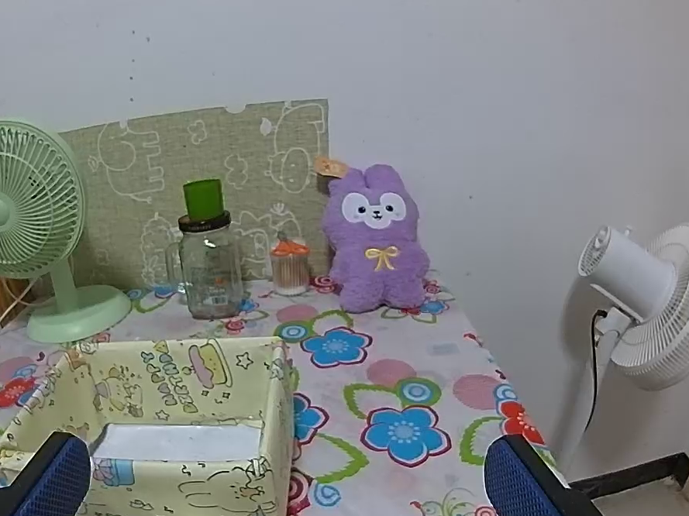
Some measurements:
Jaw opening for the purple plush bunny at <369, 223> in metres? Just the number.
0.119

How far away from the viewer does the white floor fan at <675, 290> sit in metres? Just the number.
0.555

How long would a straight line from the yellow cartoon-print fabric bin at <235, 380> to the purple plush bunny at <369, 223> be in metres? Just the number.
0.330

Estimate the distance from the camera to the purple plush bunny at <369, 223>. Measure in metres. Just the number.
0.639

